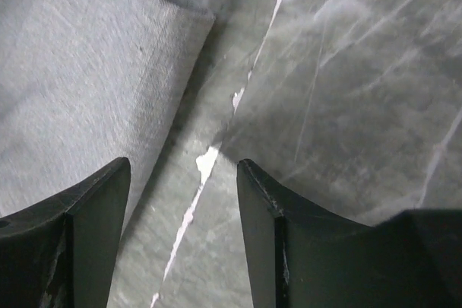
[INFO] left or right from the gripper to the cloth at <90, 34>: left
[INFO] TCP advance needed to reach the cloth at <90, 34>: 90 millimetres
